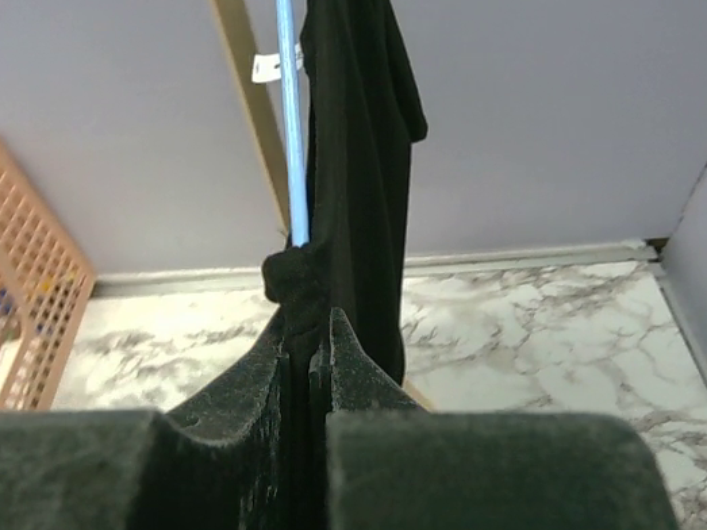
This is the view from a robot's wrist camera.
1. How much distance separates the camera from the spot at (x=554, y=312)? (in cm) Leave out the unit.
68.5
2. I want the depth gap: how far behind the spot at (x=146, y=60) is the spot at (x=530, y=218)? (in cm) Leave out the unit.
18.6
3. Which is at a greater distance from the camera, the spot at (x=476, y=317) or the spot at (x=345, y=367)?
spot at (x=476, y=317)
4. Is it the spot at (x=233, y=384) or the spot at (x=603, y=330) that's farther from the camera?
spot at (x=603, y=330)
